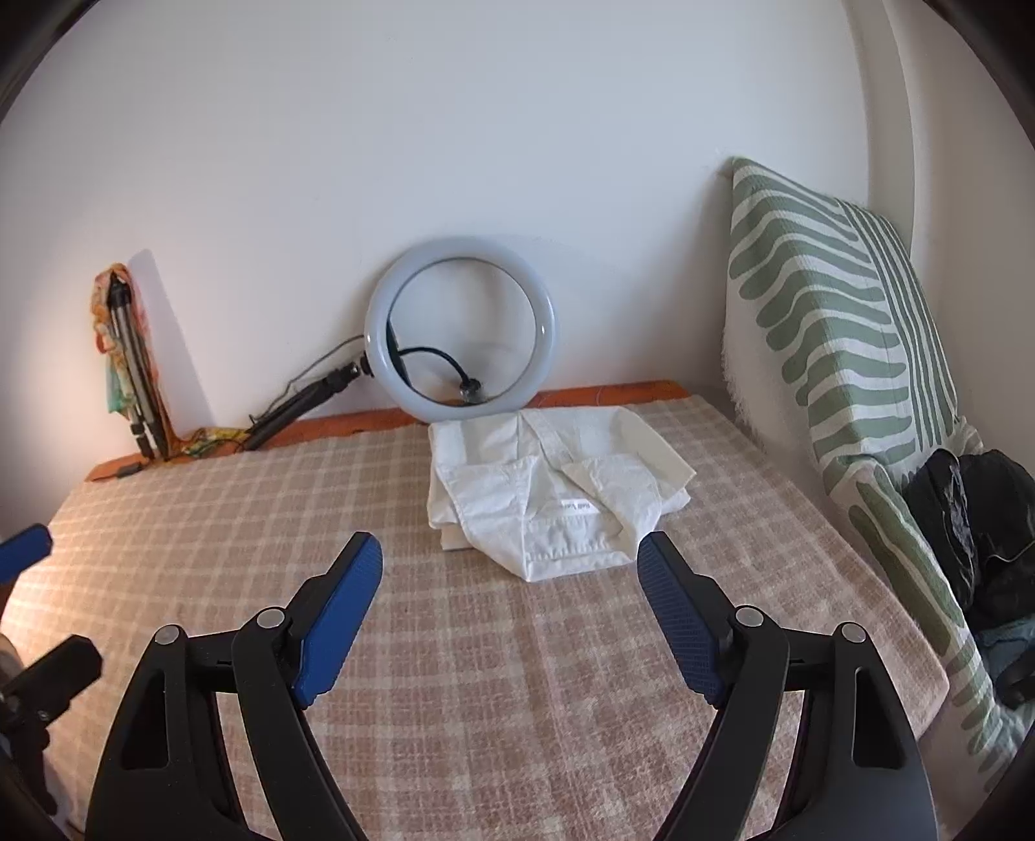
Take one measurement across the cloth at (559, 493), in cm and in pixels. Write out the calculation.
Real span ≈ 25.6 cm
Edges: (428, 498), (685, 489)
Span in pixels = √((685 − 428)² + (498 − 489)²) = 257 px
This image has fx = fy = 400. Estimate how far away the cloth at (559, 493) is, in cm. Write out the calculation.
Depth = focal length × real span / span in pixels = 400 × 25.6 / 257 = 39.8 cm
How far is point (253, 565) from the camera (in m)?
0.29
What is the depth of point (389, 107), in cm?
39.0
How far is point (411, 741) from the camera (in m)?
0.17
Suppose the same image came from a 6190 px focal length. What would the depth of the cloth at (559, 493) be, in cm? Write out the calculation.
Depth = focal length × real span / span in pixels = 6190 × 25.6 / 257 = 616.6 cm
